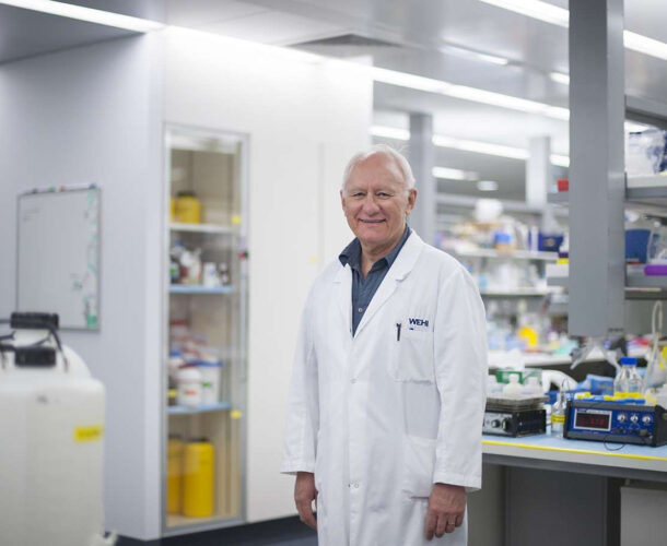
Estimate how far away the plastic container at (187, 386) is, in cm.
575.0
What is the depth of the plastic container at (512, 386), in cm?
397.1
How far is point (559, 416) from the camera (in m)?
4.039
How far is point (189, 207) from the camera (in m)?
5.828
